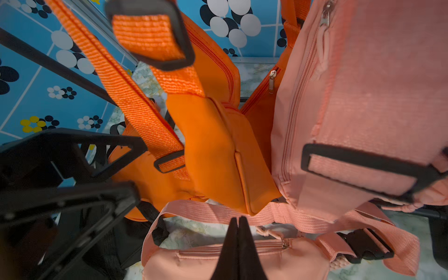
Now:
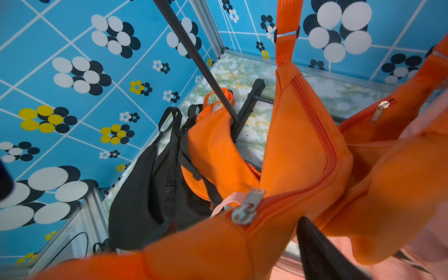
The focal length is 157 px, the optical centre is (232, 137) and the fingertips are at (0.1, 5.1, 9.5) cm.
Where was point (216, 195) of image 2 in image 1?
[152, 212]
